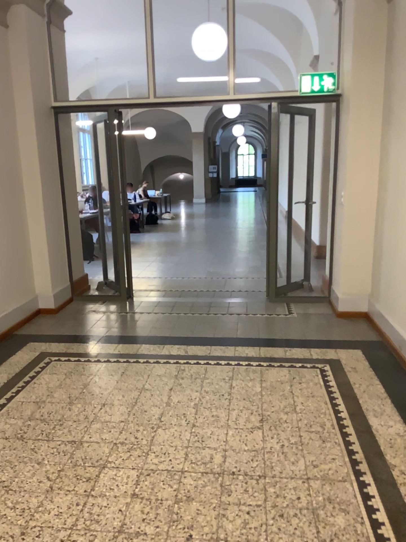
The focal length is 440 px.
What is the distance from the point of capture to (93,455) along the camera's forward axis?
7.60 feet

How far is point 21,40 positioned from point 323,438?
4.34 m

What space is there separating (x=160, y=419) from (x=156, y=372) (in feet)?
2.10

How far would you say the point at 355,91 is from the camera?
400 cm

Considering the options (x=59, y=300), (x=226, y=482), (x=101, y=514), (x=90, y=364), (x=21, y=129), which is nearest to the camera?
(x=101, y=514)

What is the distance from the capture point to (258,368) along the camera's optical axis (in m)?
3.31

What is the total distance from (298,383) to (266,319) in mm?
1328

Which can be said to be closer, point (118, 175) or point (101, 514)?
point (101, 514)

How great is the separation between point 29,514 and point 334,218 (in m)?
3.58

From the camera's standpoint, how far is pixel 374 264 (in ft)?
14.0

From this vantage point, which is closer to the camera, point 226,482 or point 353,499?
point 353,499

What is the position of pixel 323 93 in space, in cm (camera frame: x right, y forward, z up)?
(122, 448, 173)

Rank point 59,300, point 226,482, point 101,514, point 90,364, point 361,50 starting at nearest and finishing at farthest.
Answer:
point 101,514
point 226,482
point 90,364
point 361,50
point 59,300

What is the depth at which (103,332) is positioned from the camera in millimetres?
4094

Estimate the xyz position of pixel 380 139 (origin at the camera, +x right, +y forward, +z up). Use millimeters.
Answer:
(1600, 3984, 1122)

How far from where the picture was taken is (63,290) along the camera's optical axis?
4.95 m

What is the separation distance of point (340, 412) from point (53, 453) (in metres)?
1.65

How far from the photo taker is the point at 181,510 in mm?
1938

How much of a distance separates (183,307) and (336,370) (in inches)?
76.2

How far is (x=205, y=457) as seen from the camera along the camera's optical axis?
2287 millimetres

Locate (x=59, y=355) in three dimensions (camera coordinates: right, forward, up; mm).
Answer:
(-1159, 3605, -734)

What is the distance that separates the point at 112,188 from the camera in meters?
5.00
